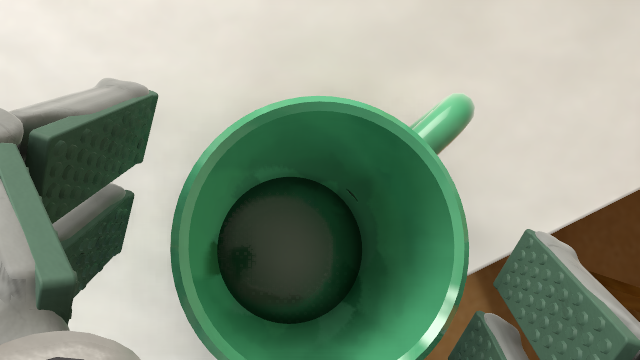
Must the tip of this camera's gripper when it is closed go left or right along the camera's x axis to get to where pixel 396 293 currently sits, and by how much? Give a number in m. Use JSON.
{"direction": "right", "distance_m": 0.025}

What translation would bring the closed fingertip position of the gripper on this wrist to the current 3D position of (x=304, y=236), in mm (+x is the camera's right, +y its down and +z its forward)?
(-6, 6, 65)

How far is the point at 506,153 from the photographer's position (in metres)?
0.223

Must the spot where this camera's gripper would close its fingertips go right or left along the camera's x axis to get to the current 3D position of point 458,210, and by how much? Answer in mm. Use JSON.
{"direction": "right", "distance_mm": 36}

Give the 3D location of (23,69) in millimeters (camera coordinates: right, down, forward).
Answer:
(-127, -47, 191)

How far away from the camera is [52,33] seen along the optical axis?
19.6 cm

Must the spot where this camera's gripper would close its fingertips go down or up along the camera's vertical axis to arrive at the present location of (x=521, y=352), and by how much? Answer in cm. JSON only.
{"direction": "down", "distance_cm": 3.0}

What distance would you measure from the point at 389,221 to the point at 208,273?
6.4 centimetres

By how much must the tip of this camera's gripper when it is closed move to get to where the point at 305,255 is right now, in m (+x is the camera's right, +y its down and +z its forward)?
(-0.006, 0.014, 0.064)

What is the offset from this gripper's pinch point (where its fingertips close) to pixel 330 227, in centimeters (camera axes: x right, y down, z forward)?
(0.5, 0.3, 6.7)

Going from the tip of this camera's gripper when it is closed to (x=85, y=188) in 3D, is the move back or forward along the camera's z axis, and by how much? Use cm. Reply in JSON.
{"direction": "back", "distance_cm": 3.4}

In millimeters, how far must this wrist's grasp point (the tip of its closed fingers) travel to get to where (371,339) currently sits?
32

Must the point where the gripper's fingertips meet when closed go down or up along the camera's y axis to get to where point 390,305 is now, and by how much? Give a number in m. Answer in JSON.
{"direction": "down", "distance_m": 0.021}

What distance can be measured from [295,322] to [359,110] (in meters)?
0.106

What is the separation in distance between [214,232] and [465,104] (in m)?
0.098

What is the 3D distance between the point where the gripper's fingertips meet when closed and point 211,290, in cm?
3.5

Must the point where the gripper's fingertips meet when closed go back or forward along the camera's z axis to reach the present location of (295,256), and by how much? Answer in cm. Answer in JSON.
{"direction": "forward", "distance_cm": 6.3}

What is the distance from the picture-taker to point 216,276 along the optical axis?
0.162 metres

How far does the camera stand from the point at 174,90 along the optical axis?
0.657 ft

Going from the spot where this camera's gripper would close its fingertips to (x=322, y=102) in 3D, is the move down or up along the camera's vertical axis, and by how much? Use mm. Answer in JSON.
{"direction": "up", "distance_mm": 38}
